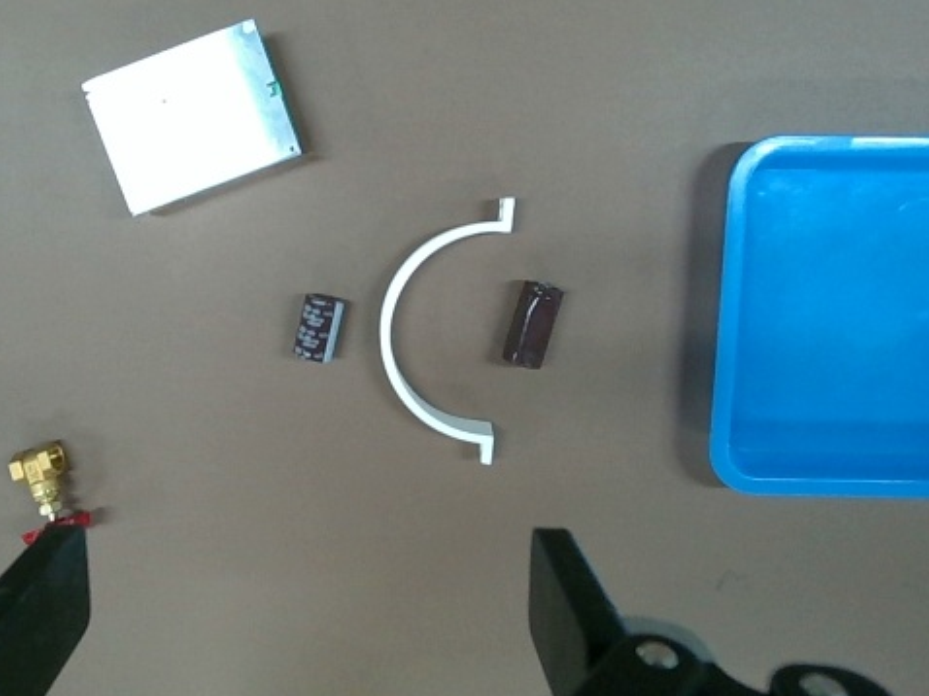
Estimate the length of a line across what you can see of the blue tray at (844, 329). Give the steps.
Real size: about 26.1 cm
Opposite edges: (841, 137), (841, 494)
Apparent size = 494 - 137 = 357 px
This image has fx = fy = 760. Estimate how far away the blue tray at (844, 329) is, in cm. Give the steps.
Distance from the camera = focal length * real size / apparent size = 760 * 26.1 / 357 = 55.6 cm
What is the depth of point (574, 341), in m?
0.579
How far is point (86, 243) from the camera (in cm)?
58.0
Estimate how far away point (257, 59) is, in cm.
52.1
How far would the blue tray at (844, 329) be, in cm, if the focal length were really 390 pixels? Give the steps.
Distance from the camera = focal length * real size / apparent size = 390 * 26.1 / 357 = 28.5 cm
